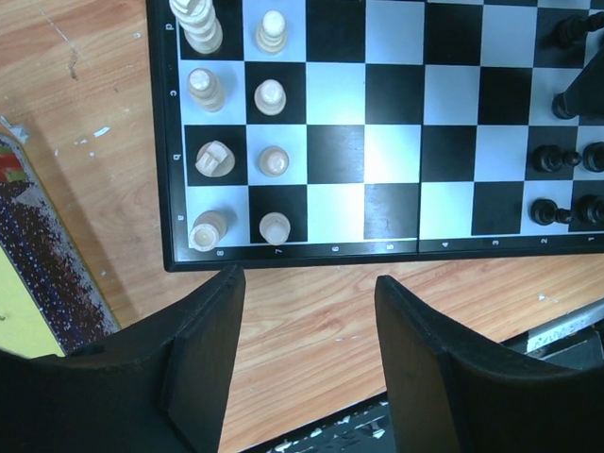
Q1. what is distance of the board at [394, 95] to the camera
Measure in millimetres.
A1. 219

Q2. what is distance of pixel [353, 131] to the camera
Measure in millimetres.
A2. 219

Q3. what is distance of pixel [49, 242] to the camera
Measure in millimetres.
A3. 205

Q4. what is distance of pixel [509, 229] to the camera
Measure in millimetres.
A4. 238

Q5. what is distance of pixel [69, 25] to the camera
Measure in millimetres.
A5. 212

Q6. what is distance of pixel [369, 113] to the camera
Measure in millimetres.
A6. 219

